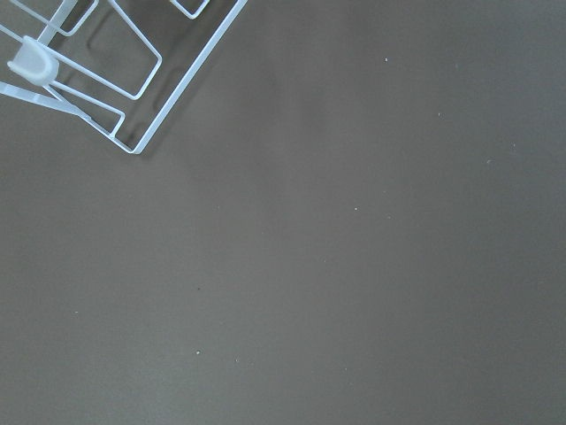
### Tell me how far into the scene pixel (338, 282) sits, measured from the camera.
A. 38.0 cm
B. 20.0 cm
A. 38.0 cm

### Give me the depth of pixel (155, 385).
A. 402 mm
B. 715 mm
A. 402 mm

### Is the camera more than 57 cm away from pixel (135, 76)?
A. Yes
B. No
B. No

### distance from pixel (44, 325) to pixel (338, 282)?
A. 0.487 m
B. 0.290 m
B. 0.290 m

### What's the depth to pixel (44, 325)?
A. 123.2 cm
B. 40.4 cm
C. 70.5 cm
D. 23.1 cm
B. 40.4 cm

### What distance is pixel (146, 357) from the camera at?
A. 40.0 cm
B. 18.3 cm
A. 40.0 cm

